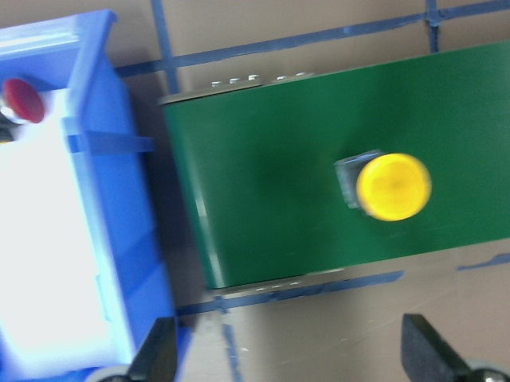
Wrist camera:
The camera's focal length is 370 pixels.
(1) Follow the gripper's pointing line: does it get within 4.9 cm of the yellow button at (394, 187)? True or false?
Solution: False
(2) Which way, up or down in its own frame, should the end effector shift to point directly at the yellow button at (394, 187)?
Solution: It's up.
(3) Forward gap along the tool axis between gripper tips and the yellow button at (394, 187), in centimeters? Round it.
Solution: The yellow button at (394, 187) is 9 cm ahead.
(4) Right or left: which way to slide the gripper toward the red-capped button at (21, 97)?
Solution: Left!
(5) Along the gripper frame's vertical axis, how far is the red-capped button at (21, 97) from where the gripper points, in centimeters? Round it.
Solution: You'd move 12 cm up.
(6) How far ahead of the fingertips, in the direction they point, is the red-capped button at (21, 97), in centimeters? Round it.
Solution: Approximately 14 cm.
